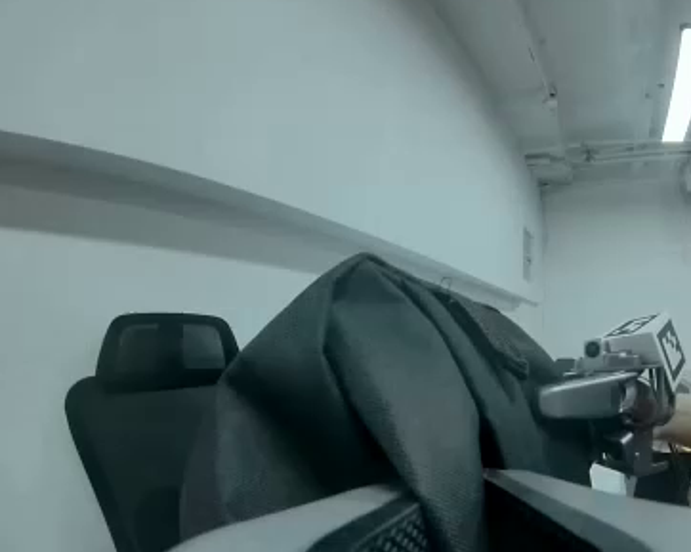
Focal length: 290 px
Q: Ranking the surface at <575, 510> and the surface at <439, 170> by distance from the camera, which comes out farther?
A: The surface at <439, 170>
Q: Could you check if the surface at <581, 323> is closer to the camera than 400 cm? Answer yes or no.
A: Yes
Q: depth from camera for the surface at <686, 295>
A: About 176 cm
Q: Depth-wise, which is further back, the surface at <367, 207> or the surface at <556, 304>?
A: The surface at <556, 304>
